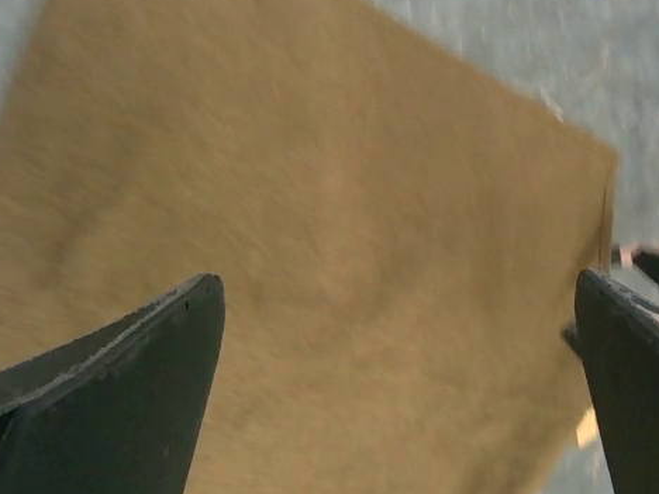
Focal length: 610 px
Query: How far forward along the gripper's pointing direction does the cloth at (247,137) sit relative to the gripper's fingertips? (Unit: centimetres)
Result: roughly 17.5 cm
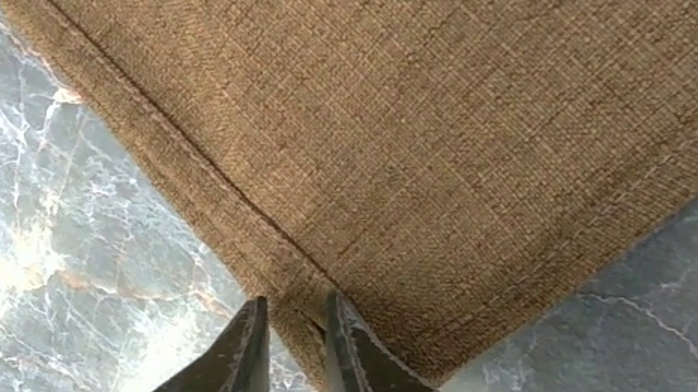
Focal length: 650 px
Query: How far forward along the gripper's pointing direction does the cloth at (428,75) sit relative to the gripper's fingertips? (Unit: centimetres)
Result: roughly 2.6 cm
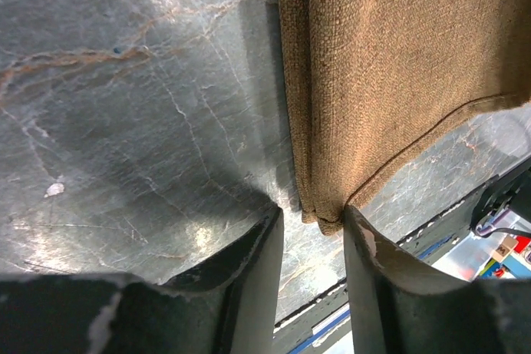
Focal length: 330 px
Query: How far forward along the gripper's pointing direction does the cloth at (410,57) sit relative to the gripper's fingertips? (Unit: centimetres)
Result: roughly 4.4 cm
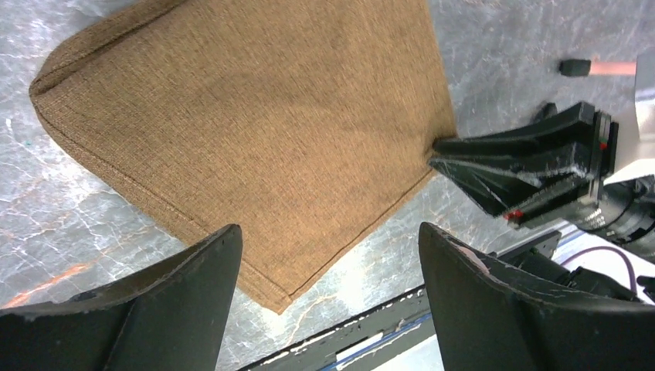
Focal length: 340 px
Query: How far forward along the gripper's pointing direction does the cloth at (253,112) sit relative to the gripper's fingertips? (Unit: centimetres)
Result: roughly 9.9 cm
